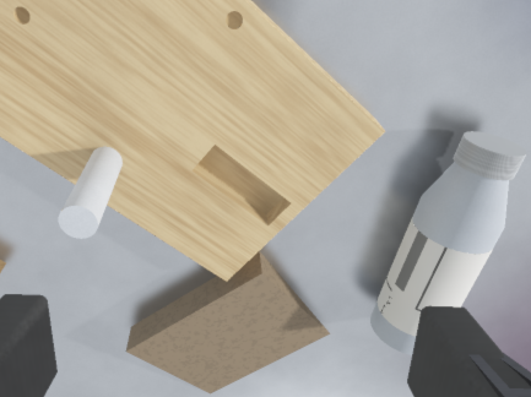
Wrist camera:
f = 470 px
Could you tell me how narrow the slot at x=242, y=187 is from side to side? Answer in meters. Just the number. 0.019
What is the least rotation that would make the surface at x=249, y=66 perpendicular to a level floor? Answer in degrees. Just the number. 90
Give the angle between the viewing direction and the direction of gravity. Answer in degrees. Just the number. 30
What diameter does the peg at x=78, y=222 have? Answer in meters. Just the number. 0.015
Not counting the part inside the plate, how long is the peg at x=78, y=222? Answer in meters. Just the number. 0.058
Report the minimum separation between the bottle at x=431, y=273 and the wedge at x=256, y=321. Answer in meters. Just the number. 0.035
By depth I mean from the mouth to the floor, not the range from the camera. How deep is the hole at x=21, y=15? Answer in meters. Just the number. 0.004
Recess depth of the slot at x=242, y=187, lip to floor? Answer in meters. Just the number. 0.012
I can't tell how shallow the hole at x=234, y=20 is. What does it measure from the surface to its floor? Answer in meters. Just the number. 0.003
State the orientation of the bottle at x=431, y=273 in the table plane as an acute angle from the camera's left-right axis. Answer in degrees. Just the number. 79
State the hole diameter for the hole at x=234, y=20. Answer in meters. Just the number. 0.007
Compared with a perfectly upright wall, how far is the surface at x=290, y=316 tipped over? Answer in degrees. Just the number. 76
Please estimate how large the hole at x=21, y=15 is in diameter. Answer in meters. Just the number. 0.007
